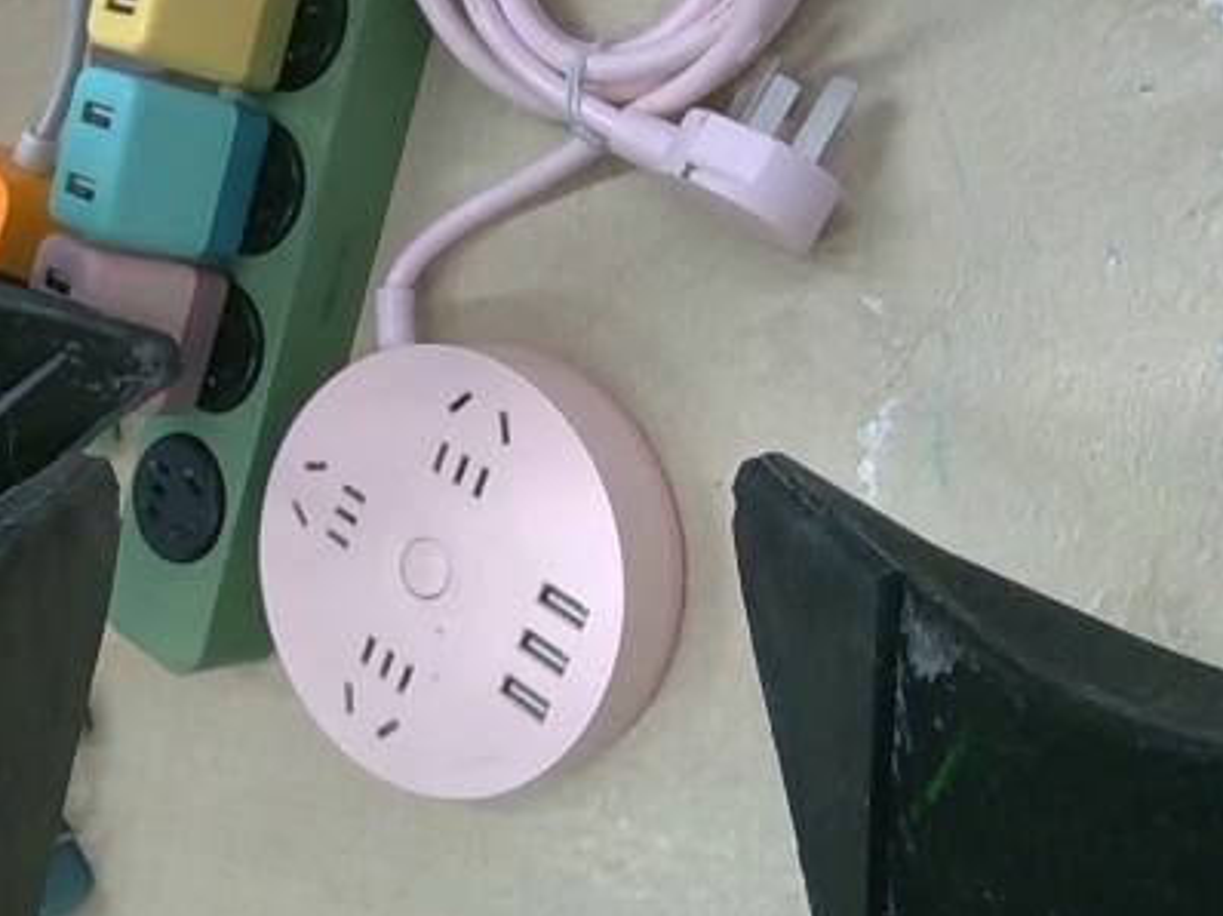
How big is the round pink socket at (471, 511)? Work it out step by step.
Real size ≈ 10.5 cm
Opposite edges: (471, 348), (471, 800)
Apparent size = 800 - 348 = 452 px
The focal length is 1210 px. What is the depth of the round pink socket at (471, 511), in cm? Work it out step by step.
Distance = focal length × real size / apparent size = 1210 × 10.5 / 452 = 28.1 cm
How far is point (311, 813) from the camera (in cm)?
34.7
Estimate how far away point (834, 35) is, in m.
0.262
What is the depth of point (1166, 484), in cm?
22.3
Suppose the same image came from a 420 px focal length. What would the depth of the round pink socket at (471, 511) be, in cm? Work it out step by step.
Distance = focal length × real size / apparent size = 420 × 10.5 / 452 = 9.8 cm
